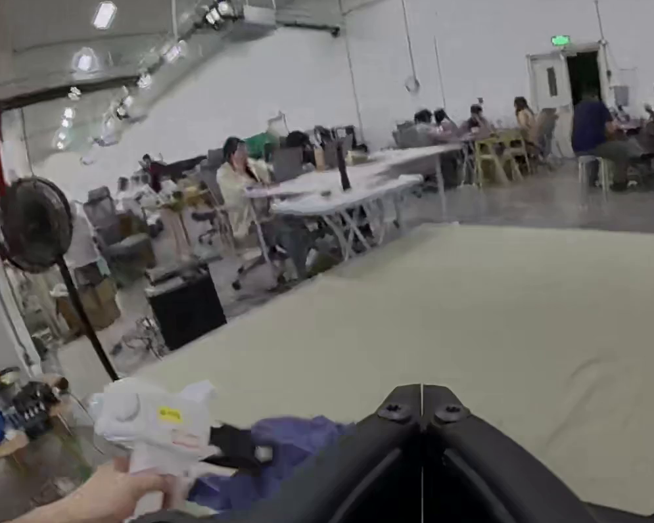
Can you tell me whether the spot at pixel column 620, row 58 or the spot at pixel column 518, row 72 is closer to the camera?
The spot at pixel column 620, row 58
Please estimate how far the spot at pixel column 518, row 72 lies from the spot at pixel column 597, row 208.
14.1 ft
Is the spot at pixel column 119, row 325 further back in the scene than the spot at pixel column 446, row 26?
No
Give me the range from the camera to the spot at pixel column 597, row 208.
9.6 ft
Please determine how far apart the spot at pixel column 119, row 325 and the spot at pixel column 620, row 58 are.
25.6 ft
